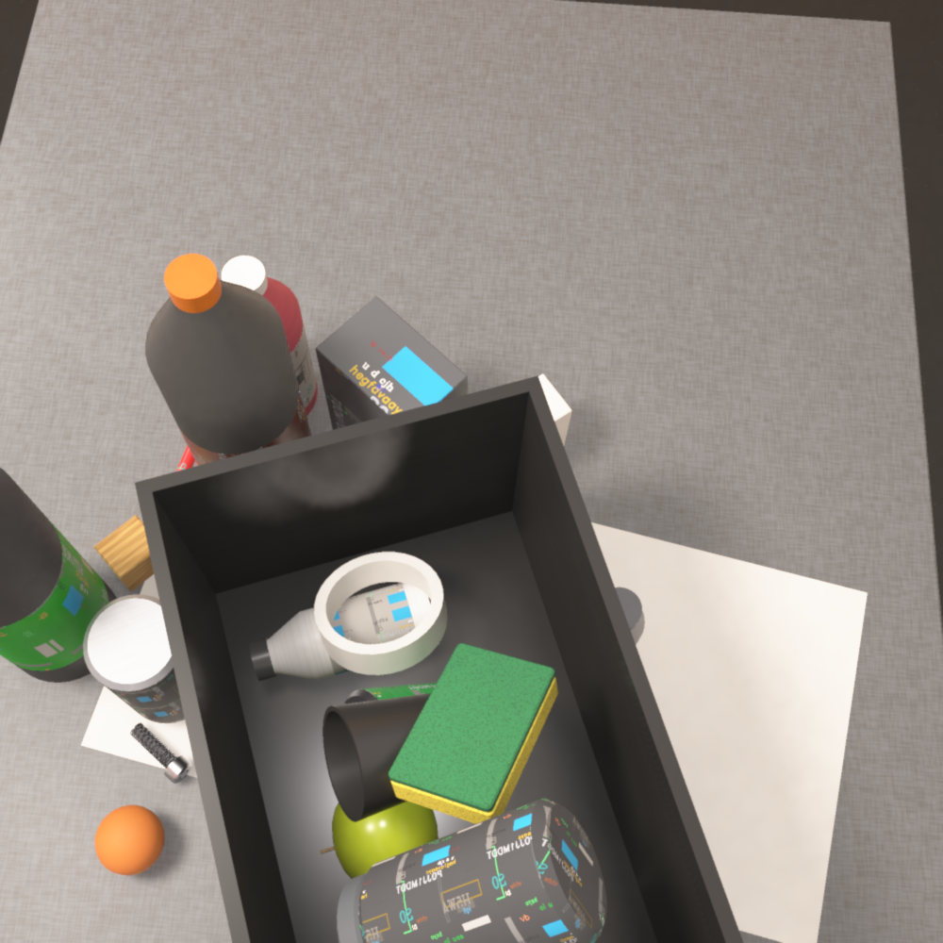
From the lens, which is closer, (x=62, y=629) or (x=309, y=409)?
(x=62, y=629)

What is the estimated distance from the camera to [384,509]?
872 mm

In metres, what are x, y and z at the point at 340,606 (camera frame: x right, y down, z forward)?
(-0.096, 0.100, 0.878)

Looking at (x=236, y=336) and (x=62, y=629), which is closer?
(x=236, y=336)

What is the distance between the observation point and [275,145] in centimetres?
109.6

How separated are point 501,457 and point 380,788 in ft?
0.84

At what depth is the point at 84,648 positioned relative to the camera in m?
0.79

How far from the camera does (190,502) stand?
759 millimetres

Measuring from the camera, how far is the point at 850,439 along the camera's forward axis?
0.99m

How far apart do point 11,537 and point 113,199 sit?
470 millimetres

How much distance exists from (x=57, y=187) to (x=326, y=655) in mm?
517

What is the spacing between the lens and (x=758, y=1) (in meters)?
2.38

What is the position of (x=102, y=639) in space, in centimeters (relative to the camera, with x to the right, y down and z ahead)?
(-24.5, 11.2, 79.2)

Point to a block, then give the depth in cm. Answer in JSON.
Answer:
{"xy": [127, 553], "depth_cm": 90.5}

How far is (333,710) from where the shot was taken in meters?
0.73

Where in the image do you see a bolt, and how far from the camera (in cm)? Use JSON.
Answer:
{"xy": [162, 753], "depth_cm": 87.1}

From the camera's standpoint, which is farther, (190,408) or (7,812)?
(7,812)

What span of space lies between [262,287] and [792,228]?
1.654 feet

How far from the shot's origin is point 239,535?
0.83 metres
